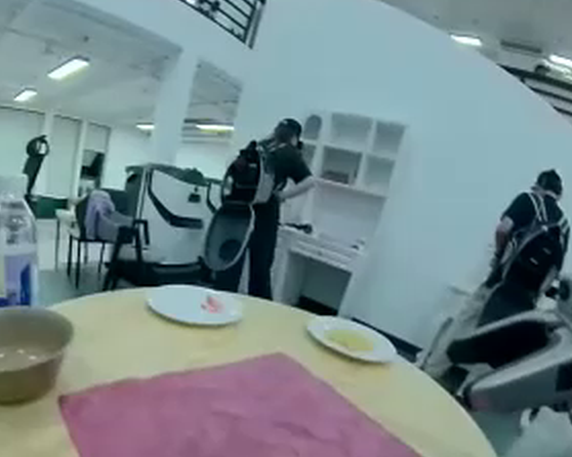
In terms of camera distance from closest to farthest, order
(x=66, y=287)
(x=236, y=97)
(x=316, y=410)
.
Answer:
(x=316, y=410), (x=66, y=287), (x=236, y=97)

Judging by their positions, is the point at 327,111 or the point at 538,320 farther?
the point at 327,111

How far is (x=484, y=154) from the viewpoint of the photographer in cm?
246.1

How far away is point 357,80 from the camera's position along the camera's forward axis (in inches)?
116.74

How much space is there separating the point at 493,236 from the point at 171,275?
268.3 cm

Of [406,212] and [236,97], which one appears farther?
[236,97]

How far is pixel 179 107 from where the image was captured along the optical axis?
3184 mm

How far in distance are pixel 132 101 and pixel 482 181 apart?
468.8 cm

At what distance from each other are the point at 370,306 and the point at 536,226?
1.58 m

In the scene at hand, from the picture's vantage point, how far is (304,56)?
3235mm

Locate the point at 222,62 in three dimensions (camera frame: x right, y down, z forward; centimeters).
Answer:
(-66.1, -188.7, 344.0)

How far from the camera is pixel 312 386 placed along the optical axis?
0.32m

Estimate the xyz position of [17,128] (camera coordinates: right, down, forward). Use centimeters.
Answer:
(-424.4, -196.9, 417.1)

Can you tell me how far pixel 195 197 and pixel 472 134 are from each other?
240.5 centimetres

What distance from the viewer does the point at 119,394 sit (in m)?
0.22

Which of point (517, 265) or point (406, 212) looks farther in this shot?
point (406, 212)

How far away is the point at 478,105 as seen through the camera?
2507 mm

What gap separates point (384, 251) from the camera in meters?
2.77

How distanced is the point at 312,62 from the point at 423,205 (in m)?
1.79

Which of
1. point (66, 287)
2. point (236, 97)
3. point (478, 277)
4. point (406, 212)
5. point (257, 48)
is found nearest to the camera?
point (66, 287)

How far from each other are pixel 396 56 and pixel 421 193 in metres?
1.30

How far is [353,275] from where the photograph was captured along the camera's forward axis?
2468mm

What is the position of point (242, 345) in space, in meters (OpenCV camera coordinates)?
(-0.056, 0.151, 0.381)
